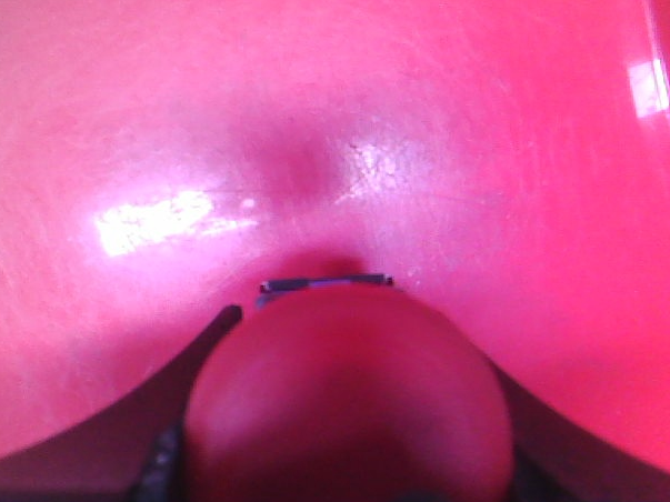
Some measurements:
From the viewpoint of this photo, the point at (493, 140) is 14.8 cm away.
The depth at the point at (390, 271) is 15.0 cm.
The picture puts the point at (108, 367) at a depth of 14.8 cm.
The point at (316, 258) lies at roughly 14.9 cm from the camera.
